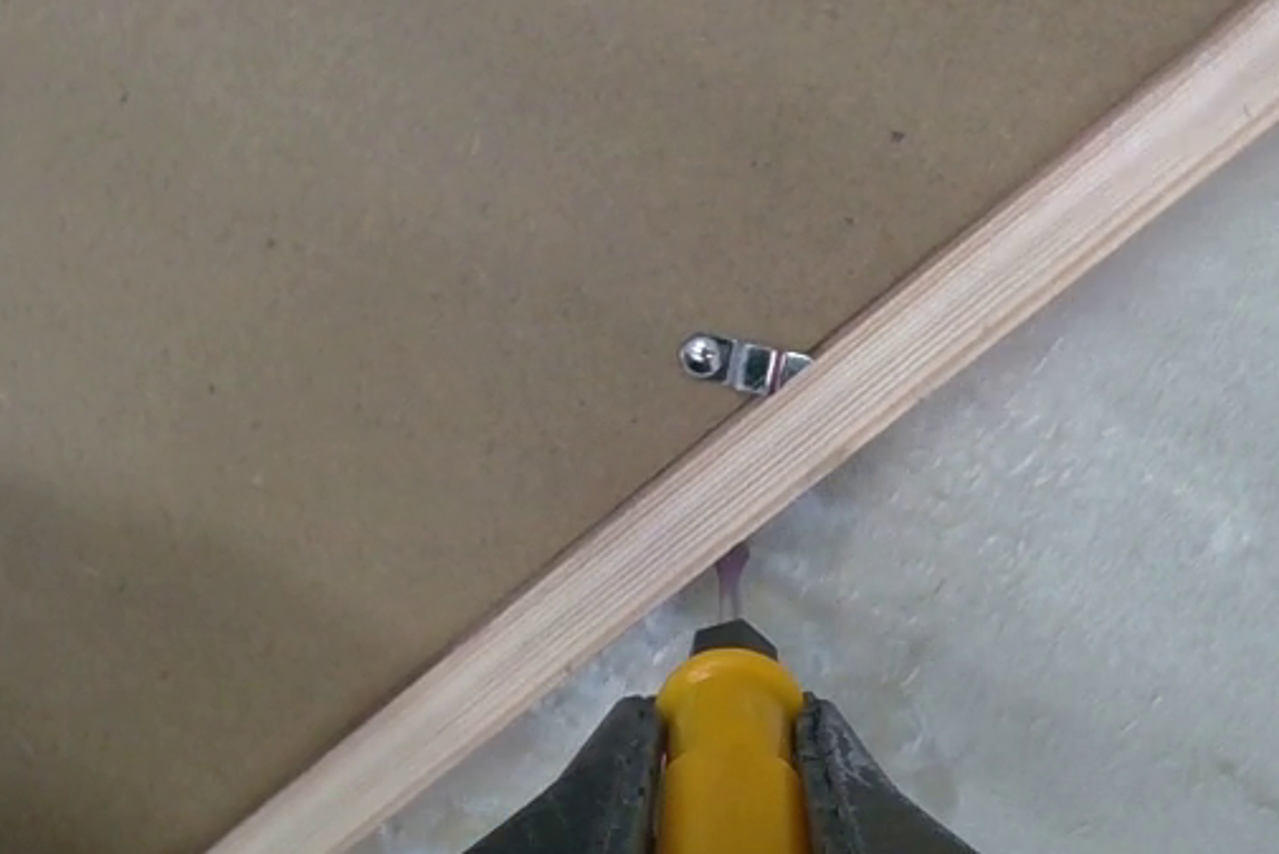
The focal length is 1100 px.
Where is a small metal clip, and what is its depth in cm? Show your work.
Position in the image: (723, 361)
Edge pixels: (678, 353), (790, 377)
Span in pixels = √((790 − 678)² + (377 − 353)²) = 115 px
Physical span ≈ 1.9 cm
Depth = focal length × physical span / span in pixels = 1100 × 1.9 / 115 = 18.2 cm
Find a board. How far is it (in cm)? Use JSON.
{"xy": [439, 723], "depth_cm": 19.5}
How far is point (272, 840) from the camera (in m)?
0.202
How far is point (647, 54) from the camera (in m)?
0.176
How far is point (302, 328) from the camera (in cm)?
18.4
